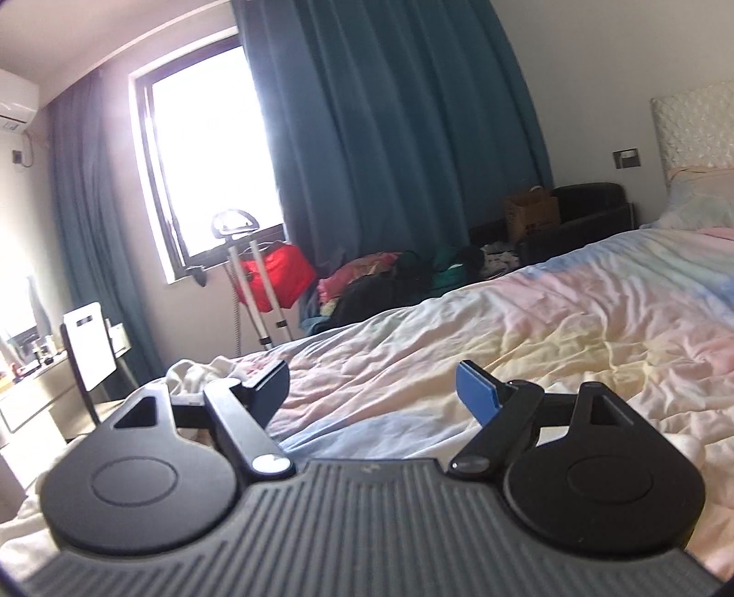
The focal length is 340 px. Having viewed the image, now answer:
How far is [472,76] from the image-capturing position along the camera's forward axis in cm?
156.5

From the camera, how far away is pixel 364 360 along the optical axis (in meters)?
0.618

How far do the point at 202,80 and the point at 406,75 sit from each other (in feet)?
4.069

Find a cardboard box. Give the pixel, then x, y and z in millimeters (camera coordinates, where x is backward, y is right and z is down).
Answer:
[532,211], at (-1460, 751, -374)

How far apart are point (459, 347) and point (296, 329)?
3.969 feet

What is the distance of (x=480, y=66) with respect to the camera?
1.556 meters

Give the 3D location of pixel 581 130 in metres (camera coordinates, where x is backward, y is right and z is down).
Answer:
(-1.309, 1.015, -0.779)

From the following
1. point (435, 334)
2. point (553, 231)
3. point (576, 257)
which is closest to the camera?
point (435, 334)

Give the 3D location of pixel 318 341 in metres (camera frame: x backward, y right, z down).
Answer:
(-0.769, -0.125, 0.117)

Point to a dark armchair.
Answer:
(582,215)

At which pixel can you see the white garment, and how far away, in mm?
(197, 374), 570 mm

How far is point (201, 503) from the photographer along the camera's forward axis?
43 mm

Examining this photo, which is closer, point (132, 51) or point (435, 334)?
point (435, 334)

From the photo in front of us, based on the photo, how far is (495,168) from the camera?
1.692 meters

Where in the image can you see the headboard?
(692,129)

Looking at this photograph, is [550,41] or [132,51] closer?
[550,41]

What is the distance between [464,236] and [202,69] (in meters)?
1.891

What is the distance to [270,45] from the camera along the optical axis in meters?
1.442

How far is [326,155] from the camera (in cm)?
160.4

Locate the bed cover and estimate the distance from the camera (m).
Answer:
(527, 330), 0.538 m

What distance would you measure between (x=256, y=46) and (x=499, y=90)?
4.524 feet

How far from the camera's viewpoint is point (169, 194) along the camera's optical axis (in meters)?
1.788
